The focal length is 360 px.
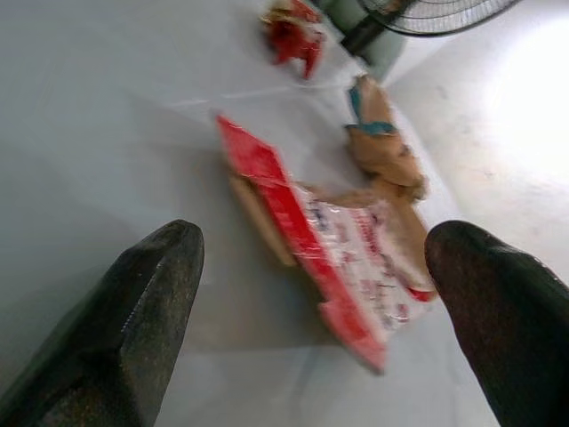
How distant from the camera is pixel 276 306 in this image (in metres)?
0.123

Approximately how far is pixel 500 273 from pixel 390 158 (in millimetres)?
199

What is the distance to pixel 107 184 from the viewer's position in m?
0.104

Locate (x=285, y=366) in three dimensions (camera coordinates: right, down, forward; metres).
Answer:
(0.002, 0.050, 0.115)

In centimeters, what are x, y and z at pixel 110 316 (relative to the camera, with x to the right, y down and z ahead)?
(-2.8, 1.8, 5.9)

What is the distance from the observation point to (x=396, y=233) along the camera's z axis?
24.4cm

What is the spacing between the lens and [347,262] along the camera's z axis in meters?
0.163

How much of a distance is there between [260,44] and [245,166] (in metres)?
0.165

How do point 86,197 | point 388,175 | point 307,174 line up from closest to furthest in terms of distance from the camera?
point 86,197 → point 307,174 → point 388,175

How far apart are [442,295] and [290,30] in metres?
0.235

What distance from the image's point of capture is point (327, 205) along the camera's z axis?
183mm

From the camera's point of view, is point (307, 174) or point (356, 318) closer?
point (356, 318)

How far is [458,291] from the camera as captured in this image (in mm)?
85

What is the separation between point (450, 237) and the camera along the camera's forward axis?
0.089 metres

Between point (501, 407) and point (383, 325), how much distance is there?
0.092m

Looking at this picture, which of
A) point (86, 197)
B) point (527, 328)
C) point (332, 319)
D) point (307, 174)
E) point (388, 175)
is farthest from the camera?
point (388, 175)

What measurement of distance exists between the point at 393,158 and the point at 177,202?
0.185 meters

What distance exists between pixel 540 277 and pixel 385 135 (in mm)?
206

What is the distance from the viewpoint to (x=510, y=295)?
6.7 cm

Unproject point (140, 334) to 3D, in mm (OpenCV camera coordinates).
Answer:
(-24, 22, 62)

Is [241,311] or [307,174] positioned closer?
[241,311]

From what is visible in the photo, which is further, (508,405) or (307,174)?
(307,174)

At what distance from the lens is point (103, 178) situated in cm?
10.4
